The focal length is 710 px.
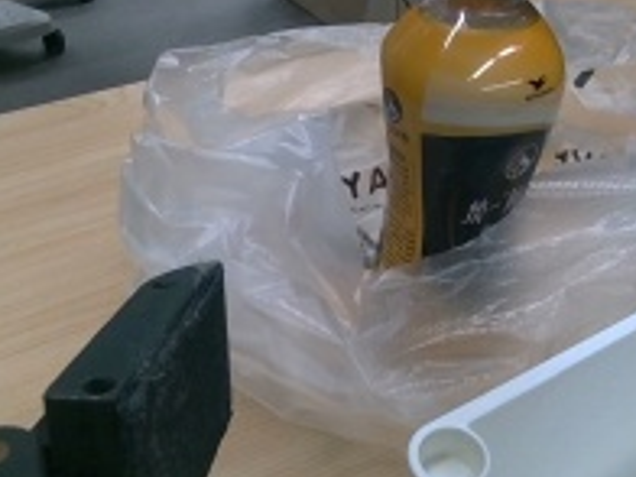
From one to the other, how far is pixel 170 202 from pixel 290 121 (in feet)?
0.31

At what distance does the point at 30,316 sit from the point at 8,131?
16.0cm

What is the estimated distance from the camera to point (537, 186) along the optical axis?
0.20 m

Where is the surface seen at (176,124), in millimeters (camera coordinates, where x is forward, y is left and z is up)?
(258, 50, 40)

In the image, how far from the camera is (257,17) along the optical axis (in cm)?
202.3

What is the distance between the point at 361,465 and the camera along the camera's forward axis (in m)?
0.25

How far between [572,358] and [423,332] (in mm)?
40

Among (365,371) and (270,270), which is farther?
(270,270)

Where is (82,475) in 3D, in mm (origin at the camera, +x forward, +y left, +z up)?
(70, 23, -23)

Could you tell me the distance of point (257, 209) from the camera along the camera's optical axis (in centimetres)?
23.7

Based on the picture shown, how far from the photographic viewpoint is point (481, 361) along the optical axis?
17.9 centimetres

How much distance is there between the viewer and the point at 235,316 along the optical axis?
0.648 feet

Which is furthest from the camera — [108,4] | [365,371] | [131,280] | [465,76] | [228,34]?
[108,4]

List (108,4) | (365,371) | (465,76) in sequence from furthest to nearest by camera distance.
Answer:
(108,4), (465,76), (365,371)

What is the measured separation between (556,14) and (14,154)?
298mm

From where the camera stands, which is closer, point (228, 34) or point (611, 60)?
point (611, 60)

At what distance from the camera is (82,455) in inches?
2.73

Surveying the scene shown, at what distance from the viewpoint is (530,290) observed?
0.19 metres

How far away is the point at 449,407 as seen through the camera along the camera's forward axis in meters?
0.17

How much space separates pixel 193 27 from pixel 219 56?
1.74 m

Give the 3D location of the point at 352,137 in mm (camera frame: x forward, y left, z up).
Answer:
(342, -17, 48)

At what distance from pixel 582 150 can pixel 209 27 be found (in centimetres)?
174.1

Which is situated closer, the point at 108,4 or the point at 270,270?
the point at 270,270
